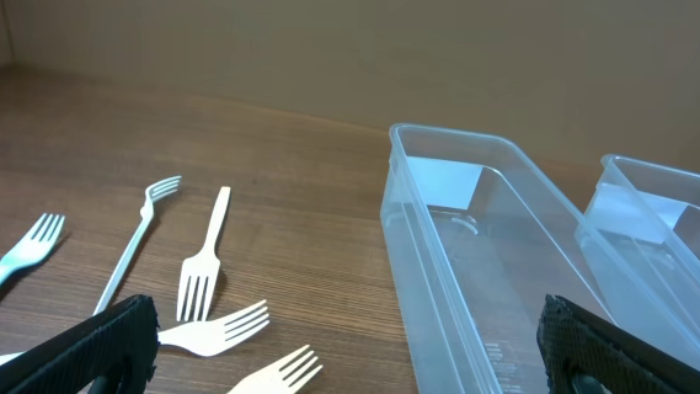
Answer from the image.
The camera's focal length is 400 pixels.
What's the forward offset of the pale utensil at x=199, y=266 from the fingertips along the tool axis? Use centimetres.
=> 18.0
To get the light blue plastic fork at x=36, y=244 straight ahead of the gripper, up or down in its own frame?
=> down
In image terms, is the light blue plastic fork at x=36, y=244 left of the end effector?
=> Yes
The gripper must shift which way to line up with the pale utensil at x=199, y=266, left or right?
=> left
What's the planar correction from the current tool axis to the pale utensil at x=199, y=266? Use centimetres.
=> left by 11.9, then down by 13.3
